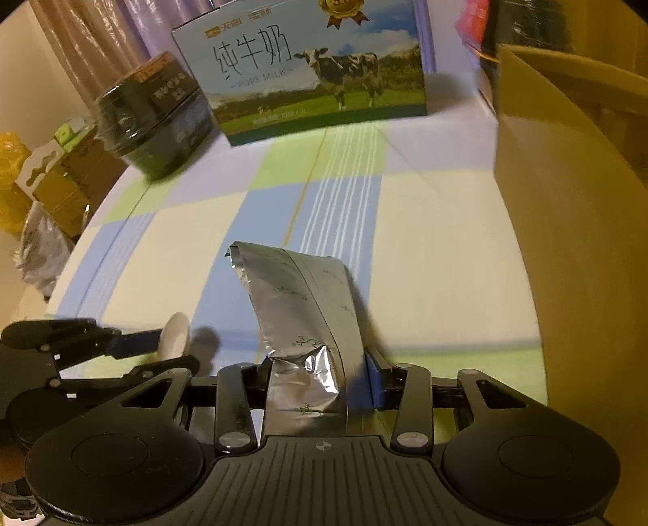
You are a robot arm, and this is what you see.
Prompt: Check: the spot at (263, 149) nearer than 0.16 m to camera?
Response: no

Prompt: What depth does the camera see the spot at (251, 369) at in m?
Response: 0.100

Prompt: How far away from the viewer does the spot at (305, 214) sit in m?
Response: 0.272

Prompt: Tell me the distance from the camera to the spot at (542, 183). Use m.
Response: 0.133

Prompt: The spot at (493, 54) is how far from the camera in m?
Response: 0.208

